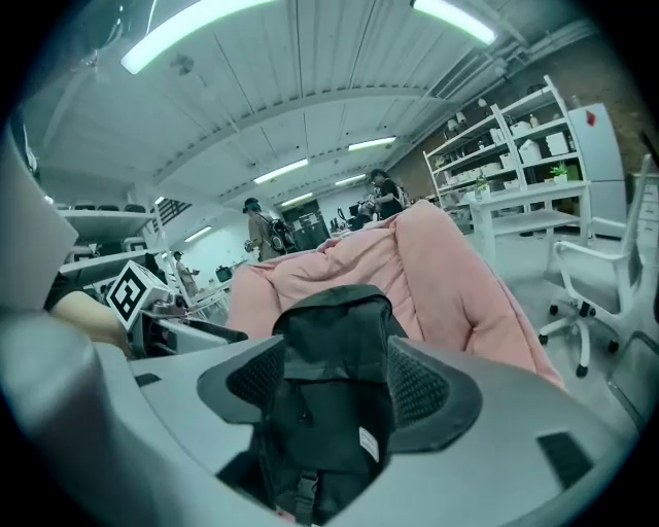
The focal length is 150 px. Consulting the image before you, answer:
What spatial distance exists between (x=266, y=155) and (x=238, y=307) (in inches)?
143.73

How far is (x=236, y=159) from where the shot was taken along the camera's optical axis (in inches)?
98.17

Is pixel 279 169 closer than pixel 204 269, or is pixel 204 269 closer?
pixel 279 169

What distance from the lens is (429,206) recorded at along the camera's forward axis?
1.144 feet

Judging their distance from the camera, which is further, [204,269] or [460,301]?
[204,269]

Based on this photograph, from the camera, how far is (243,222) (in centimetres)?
430.5

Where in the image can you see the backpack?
(331, 433)

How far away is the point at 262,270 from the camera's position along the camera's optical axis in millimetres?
482

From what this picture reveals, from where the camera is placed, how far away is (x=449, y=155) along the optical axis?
2505 mm

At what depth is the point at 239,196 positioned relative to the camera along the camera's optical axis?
145.90 inches

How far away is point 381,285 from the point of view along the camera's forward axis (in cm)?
38.4

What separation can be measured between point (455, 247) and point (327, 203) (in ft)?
16.744

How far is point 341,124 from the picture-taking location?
8.483 ft

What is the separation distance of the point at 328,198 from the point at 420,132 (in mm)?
3434

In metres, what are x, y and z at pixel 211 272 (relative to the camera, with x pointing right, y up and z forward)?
(-3.791, -0.313, 4.249)

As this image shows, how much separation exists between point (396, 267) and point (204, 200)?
14.739 feet

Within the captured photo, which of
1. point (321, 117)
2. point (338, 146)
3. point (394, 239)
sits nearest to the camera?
point (394, 239)

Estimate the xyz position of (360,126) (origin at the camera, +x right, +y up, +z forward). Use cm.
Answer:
(68.1, 307.4, 280.6)
